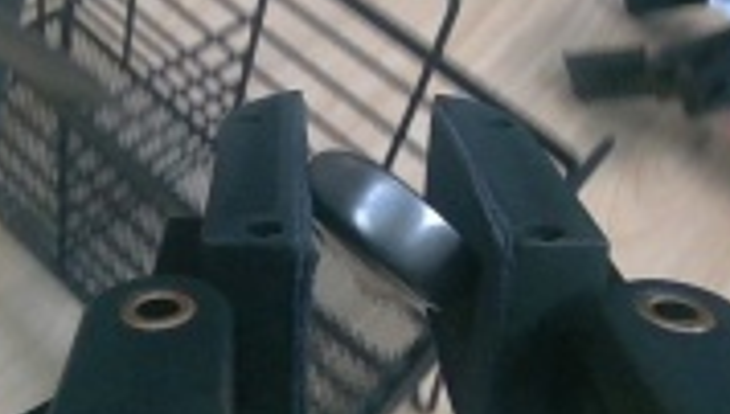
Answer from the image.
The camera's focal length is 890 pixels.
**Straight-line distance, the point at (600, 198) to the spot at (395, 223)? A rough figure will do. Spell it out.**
thirty-two centimetres

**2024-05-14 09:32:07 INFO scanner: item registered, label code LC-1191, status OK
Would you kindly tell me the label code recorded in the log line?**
LC-1191

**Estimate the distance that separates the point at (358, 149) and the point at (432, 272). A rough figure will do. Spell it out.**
twenty-nine centimetres

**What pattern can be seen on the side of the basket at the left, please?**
A criss-cross grid

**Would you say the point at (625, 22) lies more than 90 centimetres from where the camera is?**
nope

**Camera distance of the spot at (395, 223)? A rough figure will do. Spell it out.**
nine centimetres

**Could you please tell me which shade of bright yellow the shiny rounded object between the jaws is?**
The shiny rounded object is not bright yellow; it is dark, nearly black, with pale reflections.

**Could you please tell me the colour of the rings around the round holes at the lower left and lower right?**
The rings are a brassy, coppery gold colour.

